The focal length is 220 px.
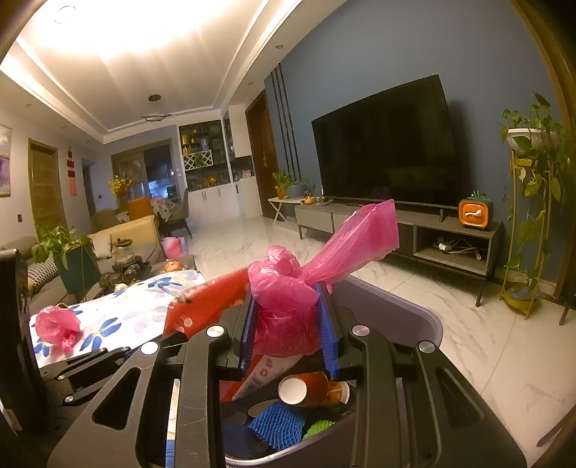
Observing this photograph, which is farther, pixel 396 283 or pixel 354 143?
pixel 354 143

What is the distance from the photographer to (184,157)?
4.364 m

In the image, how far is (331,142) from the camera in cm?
191.2

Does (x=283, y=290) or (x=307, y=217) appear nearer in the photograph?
(x=283, y=290)

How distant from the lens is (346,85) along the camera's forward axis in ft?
5.475

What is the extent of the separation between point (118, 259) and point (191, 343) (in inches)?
46.51

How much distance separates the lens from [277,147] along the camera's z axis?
3.251 metres

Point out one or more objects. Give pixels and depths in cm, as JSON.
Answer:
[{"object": "pink plastic bag", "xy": [288, 299], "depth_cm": 10.2}, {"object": "grey bin", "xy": [425, 324], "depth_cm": 17.5}]

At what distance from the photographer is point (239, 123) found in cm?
410.9

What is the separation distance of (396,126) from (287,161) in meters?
1.989

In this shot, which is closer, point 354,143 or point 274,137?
point 354,143

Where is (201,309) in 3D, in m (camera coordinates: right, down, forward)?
(-0.069, 0.060, 0.166)

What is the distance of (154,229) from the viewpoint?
1.924 metres

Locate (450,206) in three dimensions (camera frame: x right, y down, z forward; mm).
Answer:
(994, -181, 1077)

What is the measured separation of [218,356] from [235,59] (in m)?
3.587

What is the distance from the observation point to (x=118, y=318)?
0.289 m

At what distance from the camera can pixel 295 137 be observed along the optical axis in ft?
8.934

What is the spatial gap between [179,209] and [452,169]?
11.772 ft
